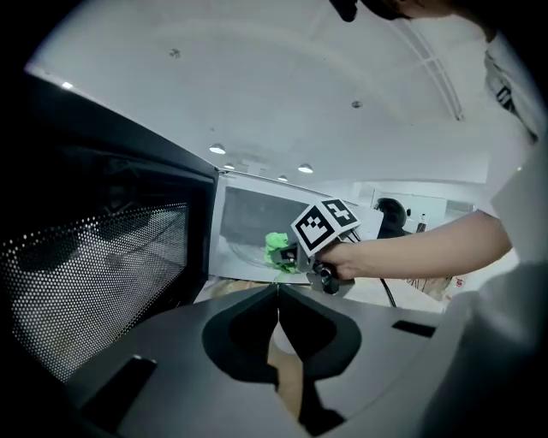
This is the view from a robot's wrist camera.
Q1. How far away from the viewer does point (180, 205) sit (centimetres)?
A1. approximately 16.6 cm

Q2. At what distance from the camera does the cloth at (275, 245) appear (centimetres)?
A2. approximately 30.8 cm

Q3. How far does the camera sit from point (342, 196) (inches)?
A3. approximately 197.9 in

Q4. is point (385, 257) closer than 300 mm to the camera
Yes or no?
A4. yes

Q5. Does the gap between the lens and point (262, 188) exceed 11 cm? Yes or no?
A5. yes

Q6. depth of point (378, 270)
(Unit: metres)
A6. approximately 0.150 m

